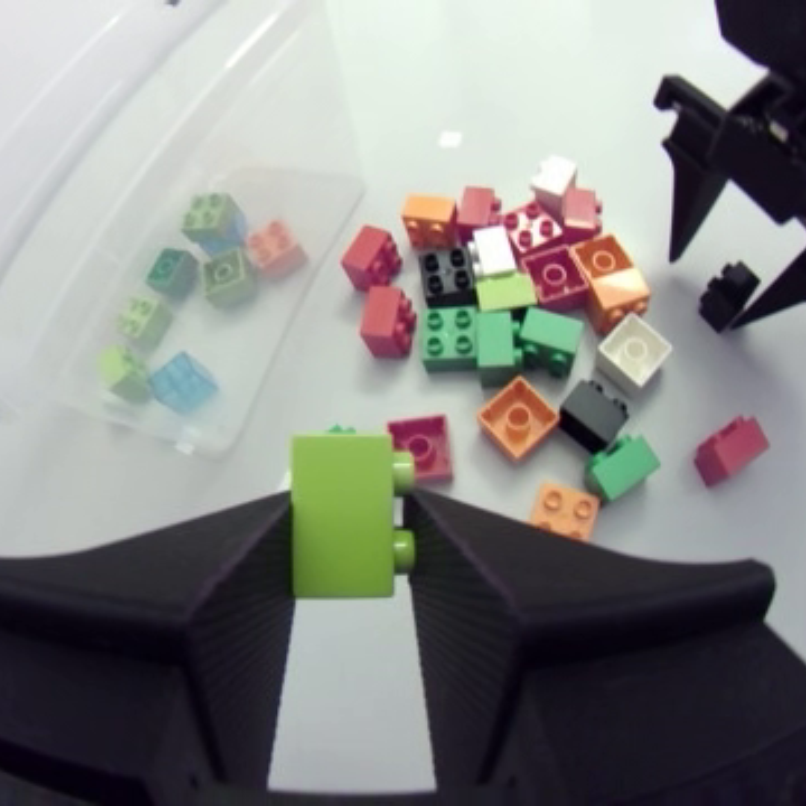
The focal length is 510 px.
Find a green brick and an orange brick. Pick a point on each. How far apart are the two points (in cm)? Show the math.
Green brick: pixel (451, 323), depth ≈ 28.2 cm
Orange brick: pixel (565, 507), depth ≈ 22.6 cm
Gap across the image ≈ 10.5 cm
Depth gap = 28.2 - 22.6 = 5.6 cm
Total distance = sqrt(gap across the image^2 + depth gap^2) = sqrt(10.5^2 + 5.6^2) = 11.9 cm
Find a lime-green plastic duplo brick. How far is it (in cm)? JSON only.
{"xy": [352, 471], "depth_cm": 9.7}
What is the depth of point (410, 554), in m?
0.096
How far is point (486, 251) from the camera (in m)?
0.280
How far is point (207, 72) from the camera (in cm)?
33.2
